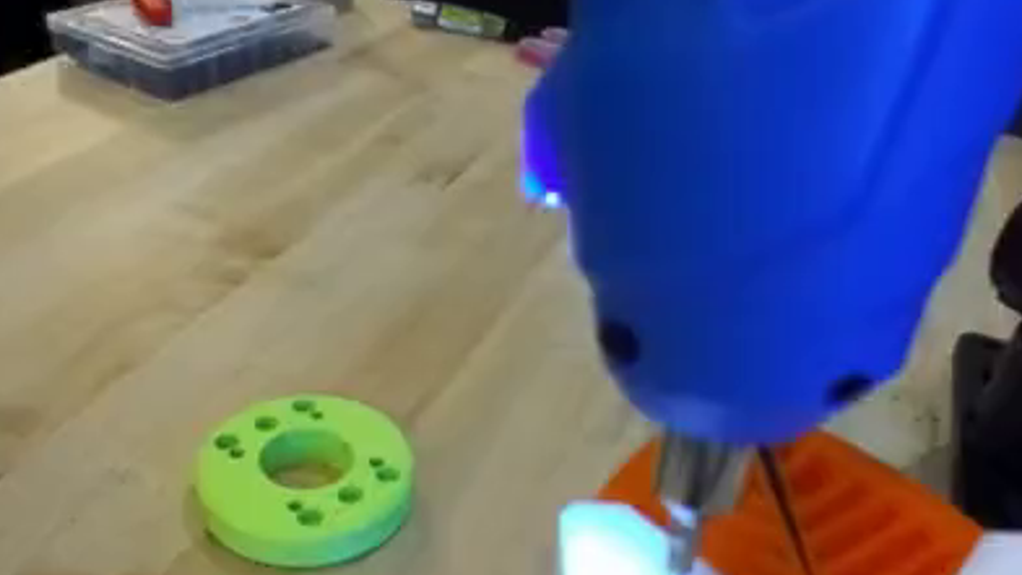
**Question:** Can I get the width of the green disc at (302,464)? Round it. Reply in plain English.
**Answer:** The green disc at (302,464) is roughly 8 centimetres across.

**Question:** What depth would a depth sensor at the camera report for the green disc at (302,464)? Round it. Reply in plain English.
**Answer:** The camera depth at the green disc at (302,464) is 41 centimetres.

